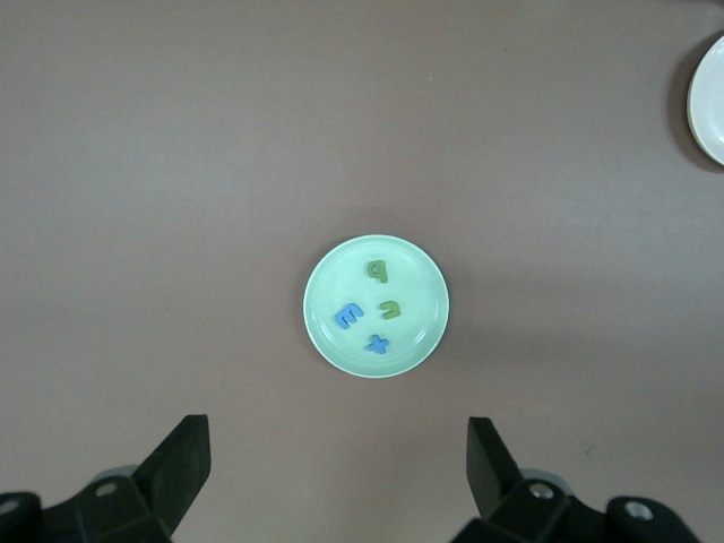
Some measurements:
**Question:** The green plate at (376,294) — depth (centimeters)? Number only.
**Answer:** 62.1

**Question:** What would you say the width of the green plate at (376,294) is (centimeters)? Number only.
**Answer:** 20.0

